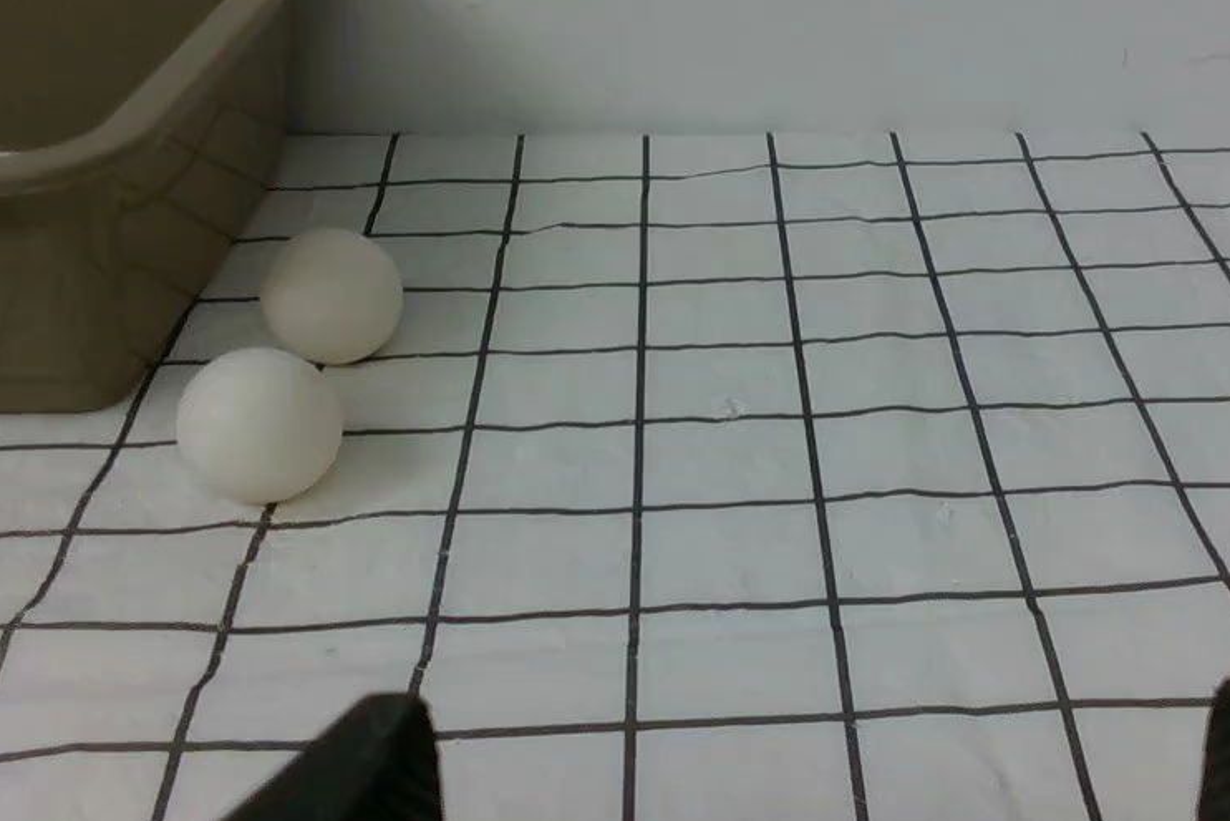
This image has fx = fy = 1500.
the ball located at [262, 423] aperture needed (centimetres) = 4.0
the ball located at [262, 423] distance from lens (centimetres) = 37.5
